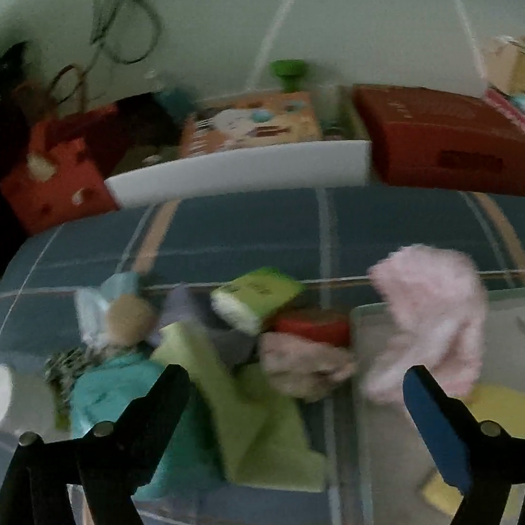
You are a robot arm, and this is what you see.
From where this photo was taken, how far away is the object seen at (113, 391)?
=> About 135 millimetres
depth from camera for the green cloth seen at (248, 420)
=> About 179 millimetres
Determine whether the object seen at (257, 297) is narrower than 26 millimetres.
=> No
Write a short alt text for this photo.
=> A gripper reaches over a jumble of colourful cloths and small items beside a tray on dark plaid fabric.
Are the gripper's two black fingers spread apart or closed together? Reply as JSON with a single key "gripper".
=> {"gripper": "spread apart"}
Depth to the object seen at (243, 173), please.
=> About 384 millimetres
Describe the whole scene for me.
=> A gripper with two dark fingers is held above a bed or similar surface covered in dark blue plaid fabric. A pile of crumpled cloths and small items lies in the middle, with a shallow pale tray holding a pink fluffy cloth and something yellow to the right. Along the back, by a pale wall, are a red bag, a white-sided open box of assorted things and a red case.
